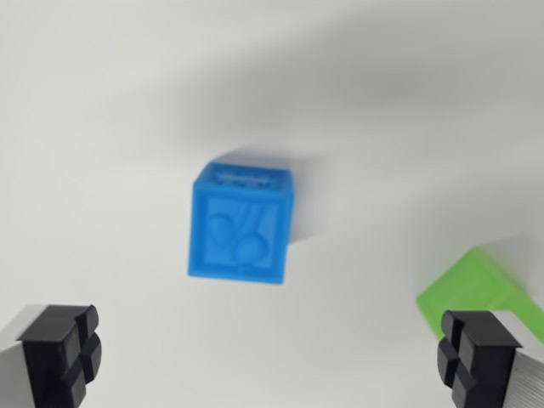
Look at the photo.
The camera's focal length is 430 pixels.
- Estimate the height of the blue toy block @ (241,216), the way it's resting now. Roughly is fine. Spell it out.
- Five centimetres.
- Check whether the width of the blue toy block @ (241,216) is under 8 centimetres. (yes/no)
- Yes.
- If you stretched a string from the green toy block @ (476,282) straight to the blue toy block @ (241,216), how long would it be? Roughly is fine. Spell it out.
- Fifteen centimetres.
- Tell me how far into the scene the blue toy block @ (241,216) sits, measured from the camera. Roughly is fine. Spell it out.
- Twenty-three centimetres.
